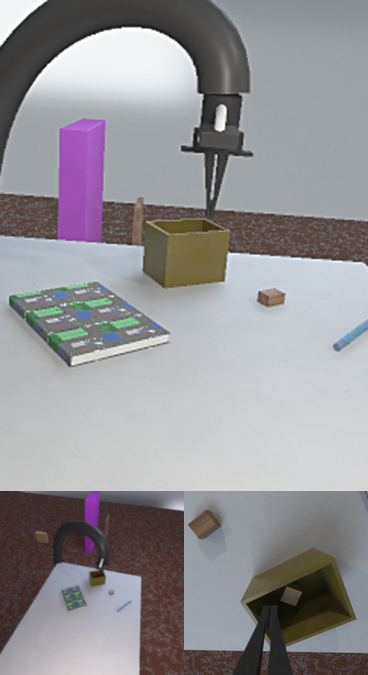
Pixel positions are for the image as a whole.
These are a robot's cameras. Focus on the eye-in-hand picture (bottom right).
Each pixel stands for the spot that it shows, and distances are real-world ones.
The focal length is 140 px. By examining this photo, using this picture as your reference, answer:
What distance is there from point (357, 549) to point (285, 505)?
0.13 metres

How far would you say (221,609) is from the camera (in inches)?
10.26

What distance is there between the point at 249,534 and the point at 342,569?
0.524 feet

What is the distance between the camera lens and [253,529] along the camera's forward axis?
0.21 m

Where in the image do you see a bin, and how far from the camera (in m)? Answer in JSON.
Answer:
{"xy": [314, 601], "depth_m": 0.231}

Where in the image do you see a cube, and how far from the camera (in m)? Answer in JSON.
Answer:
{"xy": [290, 593], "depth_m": 0.217}

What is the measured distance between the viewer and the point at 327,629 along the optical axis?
17.1 cm

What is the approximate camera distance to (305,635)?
17.5cm

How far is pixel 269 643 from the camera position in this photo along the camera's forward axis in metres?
0.18

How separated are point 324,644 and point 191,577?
11.08 inches

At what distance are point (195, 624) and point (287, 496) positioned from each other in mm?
274

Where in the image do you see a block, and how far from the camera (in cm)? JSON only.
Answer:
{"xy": [204, 524], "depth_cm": 19.4}

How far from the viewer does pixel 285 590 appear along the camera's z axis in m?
0.21

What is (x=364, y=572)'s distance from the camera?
9.21 inches

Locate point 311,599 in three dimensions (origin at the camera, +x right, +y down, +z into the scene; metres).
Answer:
(0.062, 0.028, 0.241)

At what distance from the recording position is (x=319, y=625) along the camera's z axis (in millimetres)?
179

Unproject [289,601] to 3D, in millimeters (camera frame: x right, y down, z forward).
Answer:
(22, 29, 221)
